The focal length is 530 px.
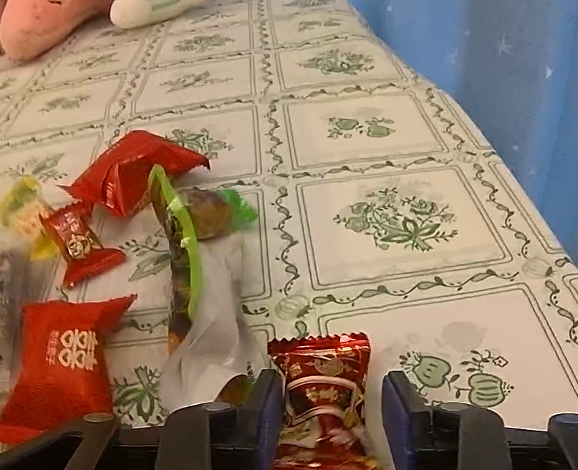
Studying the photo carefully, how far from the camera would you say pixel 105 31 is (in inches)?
20.25

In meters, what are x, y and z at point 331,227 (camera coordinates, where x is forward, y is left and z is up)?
(0.239, -0.019, 0.003)

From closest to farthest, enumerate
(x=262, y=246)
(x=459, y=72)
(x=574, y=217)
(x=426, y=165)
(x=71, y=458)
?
(x=71, y=458) < (x=262, y=246) < (x=426, y=165) < (x=459, y=72) < (x=574, y=217)

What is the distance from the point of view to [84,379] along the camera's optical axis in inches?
6.54

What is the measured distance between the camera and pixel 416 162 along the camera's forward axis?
27.4 centimetres

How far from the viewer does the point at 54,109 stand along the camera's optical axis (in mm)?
367

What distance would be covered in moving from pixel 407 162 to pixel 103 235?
15.8cm

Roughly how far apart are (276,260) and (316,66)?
194 millimetres

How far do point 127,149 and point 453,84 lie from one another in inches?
25.79

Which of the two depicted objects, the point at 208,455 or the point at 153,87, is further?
the point at 153,87

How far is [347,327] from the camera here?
19.5 cm

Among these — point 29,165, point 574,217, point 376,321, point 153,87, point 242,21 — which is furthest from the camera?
point 574,217

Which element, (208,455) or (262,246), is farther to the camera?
(262,246)

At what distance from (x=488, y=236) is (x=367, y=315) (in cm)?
7.0

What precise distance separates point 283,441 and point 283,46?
0.33 m

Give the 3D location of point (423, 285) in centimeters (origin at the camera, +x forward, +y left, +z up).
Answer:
(20.7, -5.3, -2.0)

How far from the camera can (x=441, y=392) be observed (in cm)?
16.9

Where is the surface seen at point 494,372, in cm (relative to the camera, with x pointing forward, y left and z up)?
(17.1, -7.0, -4.7)

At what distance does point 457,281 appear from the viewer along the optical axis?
0.677 feet

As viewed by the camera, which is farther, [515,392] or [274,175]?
[274,175]

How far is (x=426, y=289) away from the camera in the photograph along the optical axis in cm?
20.5

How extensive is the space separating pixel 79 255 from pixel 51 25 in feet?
1.18

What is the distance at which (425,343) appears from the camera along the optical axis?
18.5cm
